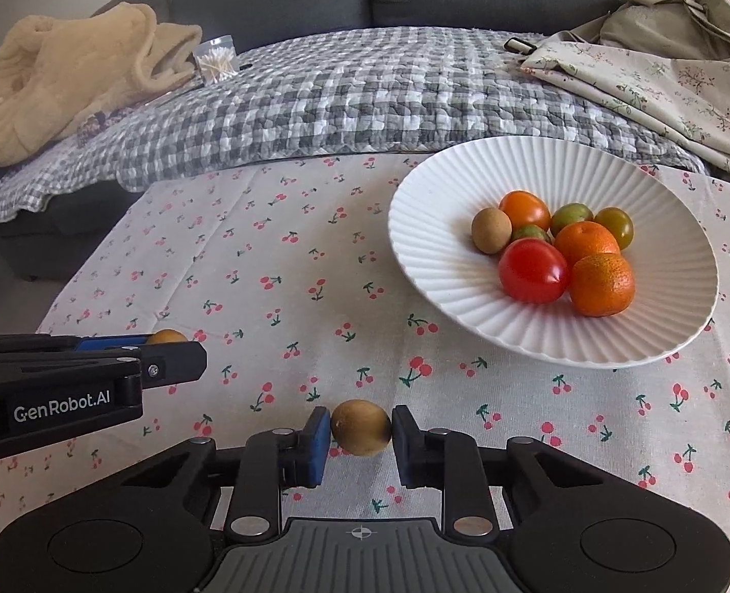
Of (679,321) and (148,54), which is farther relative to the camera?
(148,54)

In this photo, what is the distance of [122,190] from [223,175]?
0.221 metres

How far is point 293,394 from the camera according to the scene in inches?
8.05

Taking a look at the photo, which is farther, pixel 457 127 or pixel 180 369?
pixel 457 127

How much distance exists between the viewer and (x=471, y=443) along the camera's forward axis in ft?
0.284

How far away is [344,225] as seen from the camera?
297 mm

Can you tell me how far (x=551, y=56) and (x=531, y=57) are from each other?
4.3 centimetres

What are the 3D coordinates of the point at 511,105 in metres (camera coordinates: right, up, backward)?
(0.143, 0.190, -0.322)

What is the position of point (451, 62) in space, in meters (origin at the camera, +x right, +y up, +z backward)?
(0.105, 0.285, -0.392)

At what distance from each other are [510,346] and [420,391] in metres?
0.060

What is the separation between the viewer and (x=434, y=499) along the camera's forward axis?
0.508ft

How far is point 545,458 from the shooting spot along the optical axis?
77 mm

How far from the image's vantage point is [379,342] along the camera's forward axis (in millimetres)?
217

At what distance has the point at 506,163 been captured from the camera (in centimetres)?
27.2

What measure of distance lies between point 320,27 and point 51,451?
3.015 feet

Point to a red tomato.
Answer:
(533, 271)

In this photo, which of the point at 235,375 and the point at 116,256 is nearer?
the point at 235,375

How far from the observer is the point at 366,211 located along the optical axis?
0.993ft

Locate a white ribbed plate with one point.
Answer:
(464,175)
